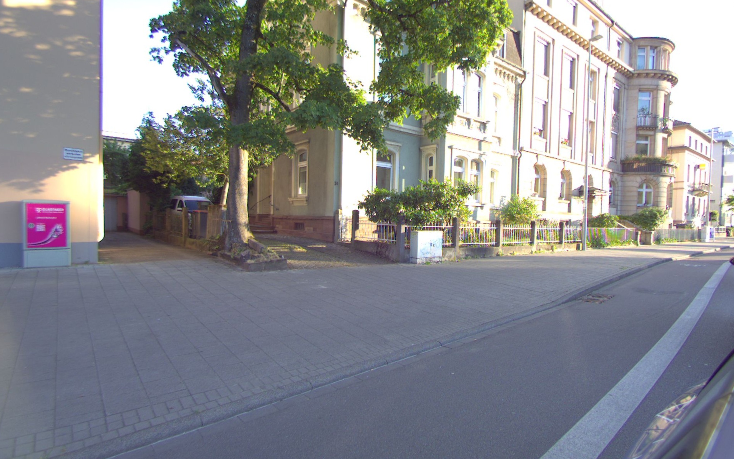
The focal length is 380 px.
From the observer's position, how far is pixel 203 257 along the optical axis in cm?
1013

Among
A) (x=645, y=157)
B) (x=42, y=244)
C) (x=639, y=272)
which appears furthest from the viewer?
(x=645, y=157)

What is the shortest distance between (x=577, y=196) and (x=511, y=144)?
883cm

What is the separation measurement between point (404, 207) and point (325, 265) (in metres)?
3.00

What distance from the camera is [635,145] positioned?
32132 mm

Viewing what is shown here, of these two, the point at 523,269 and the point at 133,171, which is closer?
the point at 523,269

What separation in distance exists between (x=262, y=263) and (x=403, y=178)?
915cm

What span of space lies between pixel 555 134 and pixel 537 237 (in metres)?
11.5

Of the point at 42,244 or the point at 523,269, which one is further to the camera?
the point at 523,269

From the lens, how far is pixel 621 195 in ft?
104

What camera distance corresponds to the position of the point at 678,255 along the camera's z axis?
697 inches

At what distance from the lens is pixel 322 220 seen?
15.0m

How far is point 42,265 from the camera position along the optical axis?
7782 mm

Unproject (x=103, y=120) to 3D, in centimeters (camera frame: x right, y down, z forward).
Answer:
(-635, -254, 910)

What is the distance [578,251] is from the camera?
16988 mm

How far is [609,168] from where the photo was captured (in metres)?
30.0

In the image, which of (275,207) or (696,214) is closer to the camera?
(275,207)

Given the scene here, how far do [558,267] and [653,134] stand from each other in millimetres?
29134

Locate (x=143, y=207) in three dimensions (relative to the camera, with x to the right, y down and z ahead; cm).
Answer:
(-1233, -116, 2088)

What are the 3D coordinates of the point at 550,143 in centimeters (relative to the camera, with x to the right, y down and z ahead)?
(1165, -525, 2437)

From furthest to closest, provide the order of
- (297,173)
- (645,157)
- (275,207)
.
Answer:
(645,157) → (275,207) → (297,173)

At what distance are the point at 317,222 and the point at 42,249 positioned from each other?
889 cm

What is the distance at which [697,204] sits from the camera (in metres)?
46.7
